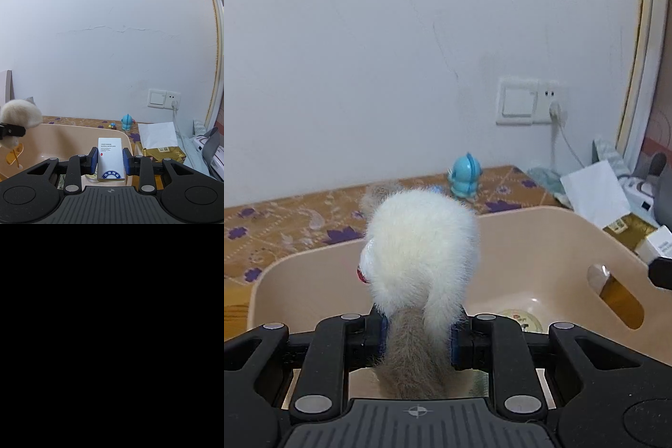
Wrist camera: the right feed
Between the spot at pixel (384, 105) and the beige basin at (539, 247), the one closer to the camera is the beige basin at (539, 247).
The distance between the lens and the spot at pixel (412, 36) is 49.7 cm.
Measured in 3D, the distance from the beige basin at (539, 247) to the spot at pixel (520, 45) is 41.8 cm.
